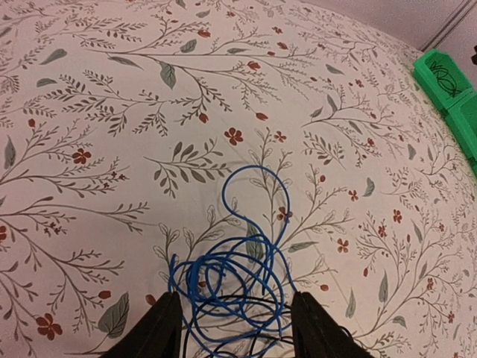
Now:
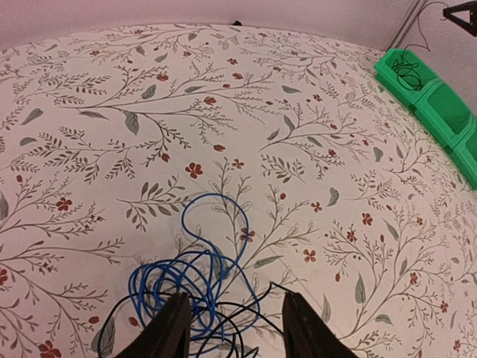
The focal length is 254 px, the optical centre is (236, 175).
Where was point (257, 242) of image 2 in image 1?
[294, 224]
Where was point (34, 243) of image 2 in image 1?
[42, 198]
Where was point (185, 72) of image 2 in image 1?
[228, 32]
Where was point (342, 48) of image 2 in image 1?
[382, 39]
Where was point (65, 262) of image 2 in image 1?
[77, 224]
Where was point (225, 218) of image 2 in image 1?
[263, 193]
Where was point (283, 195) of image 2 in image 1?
[323, 177]
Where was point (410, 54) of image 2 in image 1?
[448, 58]
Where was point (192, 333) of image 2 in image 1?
[214, 319]
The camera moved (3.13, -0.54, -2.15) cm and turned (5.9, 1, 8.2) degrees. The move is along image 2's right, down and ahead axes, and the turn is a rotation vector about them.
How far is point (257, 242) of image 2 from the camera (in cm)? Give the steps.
Same point in image 1: (294, 224)
Lens distortion: small
With the camera's turn undone = (294, 224) rotated by (-5.9, -1, -8.2) degrees = (299, 243)
Parallax in x = 299 - 257 = 42 px
Pixels from centre = 299 - 236 = 63 px
Depth = (focal length * move right - pixels from centre * move ahead) / parallax = (254 * 3.13 - 63 * (-2.15)) / 42 = (795.02 - (-135.45)) / 42 = 930.47 / 42 = 22.2 cm
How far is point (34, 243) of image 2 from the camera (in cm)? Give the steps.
Same point in image 1: (42, 198)
Lens distortion: too large to triangulate
Estimated depth: about 16.3 cm
